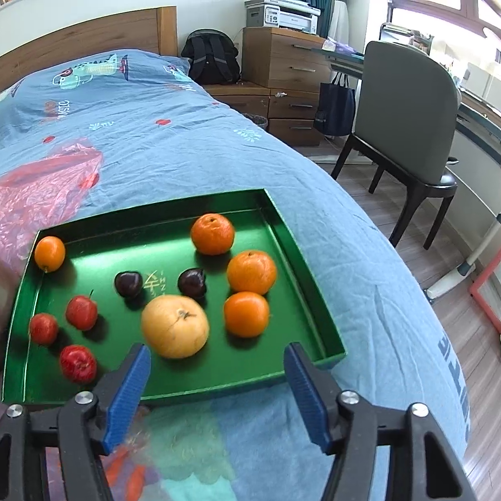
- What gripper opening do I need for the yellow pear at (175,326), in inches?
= 2.1
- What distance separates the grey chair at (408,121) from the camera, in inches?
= 21.4
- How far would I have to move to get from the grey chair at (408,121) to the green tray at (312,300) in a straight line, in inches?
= 32.5
